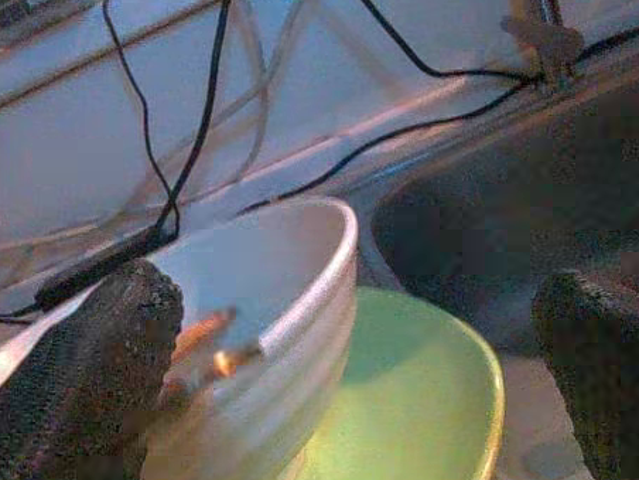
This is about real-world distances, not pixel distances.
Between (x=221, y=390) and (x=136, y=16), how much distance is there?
47.5 centimetres

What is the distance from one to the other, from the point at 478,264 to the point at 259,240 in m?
0.310

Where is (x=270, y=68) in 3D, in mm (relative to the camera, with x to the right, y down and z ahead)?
(-47, -161, 542)

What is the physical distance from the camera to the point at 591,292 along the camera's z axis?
0.286 ft

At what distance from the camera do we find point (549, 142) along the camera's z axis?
1.639 ft

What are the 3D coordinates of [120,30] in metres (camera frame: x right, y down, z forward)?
(-0.178, -0.186, 0.510)

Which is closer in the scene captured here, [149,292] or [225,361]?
[149,292]

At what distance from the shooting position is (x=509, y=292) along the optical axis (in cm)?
51.0

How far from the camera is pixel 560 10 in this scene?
563mm

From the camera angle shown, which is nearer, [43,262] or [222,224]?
[222,224]

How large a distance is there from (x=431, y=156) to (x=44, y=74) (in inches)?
14.04

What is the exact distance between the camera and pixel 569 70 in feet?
1.675

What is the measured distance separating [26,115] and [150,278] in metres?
0.512

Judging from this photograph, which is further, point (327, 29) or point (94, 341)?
point (327, 29)

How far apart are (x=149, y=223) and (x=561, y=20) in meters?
0.426

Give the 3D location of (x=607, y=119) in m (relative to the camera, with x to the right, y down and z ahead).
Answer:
(0.246, -0.103, 0.497)

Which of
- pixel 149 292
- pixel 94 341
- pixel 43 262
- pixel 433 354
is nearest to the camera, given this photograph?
pixel 94 341

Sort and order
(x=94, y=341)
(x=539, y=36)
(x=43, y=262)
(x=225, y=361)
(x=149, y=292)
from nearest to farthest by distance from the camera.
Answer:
(x=94, y=341), (x=149, y=292), (x=225, y=361), (x=539, y=36), (x=43, y=262)

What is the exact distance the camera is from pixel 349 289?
158 mm

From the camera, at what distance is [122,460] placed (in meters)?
0.076

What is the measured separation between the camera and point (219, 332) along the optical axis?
23.3 centimetres

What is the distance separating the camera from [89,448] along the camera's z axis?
0.223 ft
